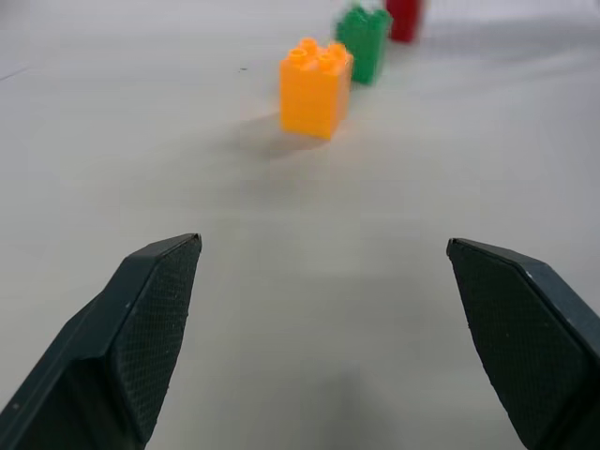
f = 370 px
Tell me the distance from the viewpoint to pixel [504, 372]. Report lengths in centimetres.
Around 7cm.
does pixel [150, 430] sit further than 14cm away from the lens
nope
Pixel [140, 284] is how far from the camera (centimetres)?
Its depth is about 7cm.
Where along the depth axis is pixel [141, 402], counting from the camera (centimetres)?
The depth is 7cm.
How far apart are pixel [538, 319] and pixel [150, 430] in real space, point to point (centimetres)?
Around 7cm.
Pixel [295, 112] is it farther from camera than pixel [538, 319]?
yep
Next, the distance between pixel [141, 402] and pixel [295, 112]. Report lengths in centimetres.
Around 17cm.
